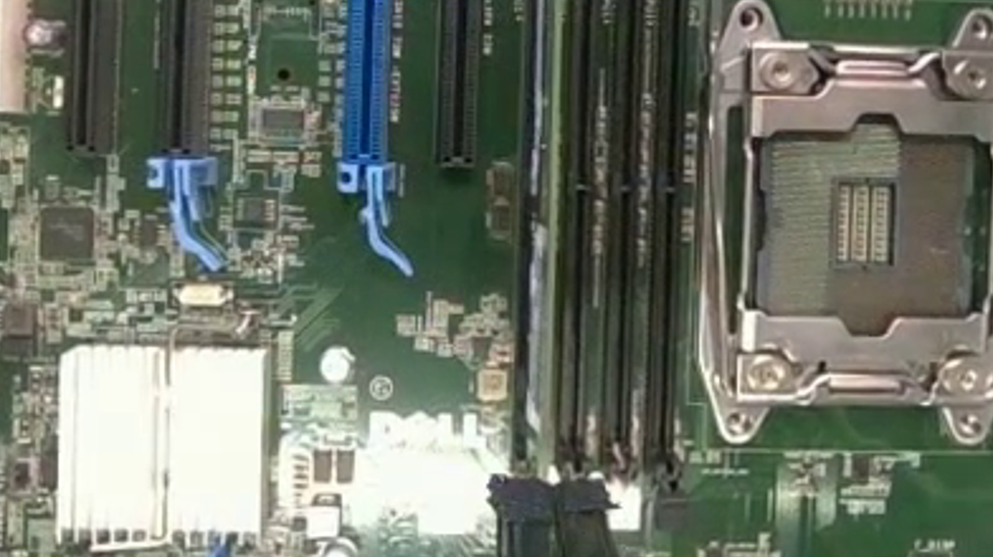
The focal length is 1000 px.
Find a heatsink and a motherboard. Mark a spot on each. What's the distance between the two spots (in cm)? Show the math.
Heatsink: at (163, 426), depth ≈ 22.0 cm
Motherboard: at (619, 26), depth ≈ 23.2 cm
Difference in the image plane ≈ 13.6 cm
Depth difference = 23.2 − 22.0 = 1.2 cm
Total distance = √(difference in the image plane² + depth difference²) = √(13.6² + 1.2²) = 13.7 cm
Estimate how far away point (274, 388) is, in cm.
22.9
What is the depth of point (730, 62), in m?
0.233
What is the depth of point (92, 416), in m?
0.218
